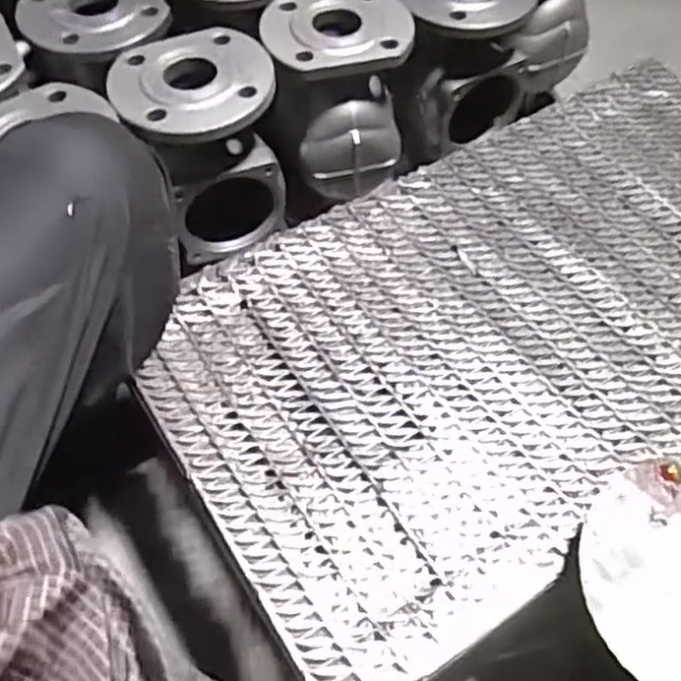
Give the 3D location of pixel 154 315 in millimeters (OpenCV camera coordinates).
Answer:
(-126, -17, 487)

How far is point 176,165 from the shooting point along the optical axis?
0.699m

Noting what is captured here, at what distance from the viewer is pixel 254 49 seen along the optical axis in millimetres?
705

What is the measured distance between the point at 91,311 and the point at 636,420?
42.8 centimetres

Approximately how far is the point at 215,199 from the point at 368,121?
0.187 metres

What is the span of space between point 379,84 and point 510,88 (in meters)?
0.186

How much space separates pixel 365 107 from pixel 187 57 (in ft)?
0.619

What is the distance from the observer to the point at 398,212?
2.287 feet

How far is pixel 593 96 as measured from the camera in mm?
767

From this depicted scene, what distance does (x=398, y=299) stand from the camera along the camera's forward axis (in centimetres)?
64.8

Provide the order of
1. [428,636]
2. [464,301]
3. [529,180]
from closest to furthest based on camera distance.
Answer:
1. [428,636]
2. [464,301]
3. [529,180]

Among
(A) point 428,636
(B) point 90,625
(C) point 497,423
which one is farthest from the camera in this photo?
(C) point 497,423

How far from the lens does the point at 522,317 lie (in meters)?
0.635

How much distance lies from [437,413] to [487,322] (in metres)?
0.107

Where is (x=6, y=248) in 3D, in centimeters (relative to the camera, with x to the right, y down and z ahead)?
(-18.2, -5.0, 39.4)

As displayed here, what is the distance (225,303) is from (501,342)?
248mm

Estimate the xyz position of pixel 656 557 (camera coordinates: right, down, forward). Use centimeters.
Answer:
(21.2, 14.5, 47.1)

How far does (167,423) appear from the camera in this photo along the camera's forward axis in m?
0.580

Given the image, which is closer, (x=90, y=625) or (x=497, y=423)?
(x=90, y=625)

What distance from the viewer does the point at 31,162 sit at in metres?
0.406

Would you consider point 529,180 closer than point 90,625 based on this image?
No

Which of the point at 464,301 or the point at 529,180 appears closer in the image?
the point at 464,301

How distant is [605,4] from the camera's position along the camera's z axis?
1.208m
